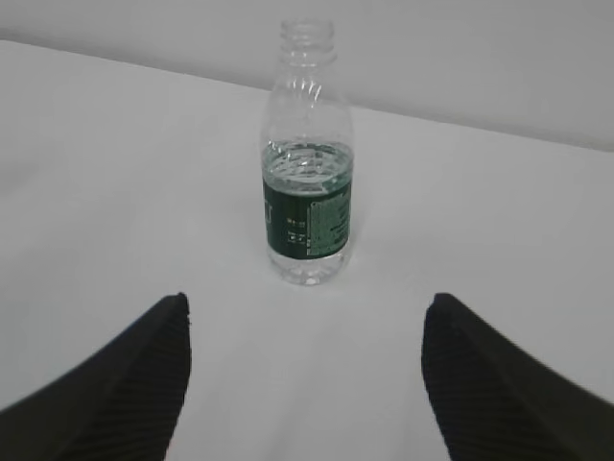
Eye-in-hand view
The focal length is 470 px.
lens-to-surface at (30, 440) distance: 0.063 metres.
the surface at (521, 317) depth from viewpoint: 0.313 metres.
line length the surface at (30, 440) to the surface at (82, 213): 0.369 metres.
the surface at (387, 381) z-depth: 0.275 metres.
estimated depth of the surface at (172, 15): 0.619 metres.
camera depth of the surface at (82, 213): 0.398 metres.
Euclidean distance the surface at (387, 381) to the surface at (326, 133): 0.149 metres.
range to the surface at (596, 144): 0.510 metres.
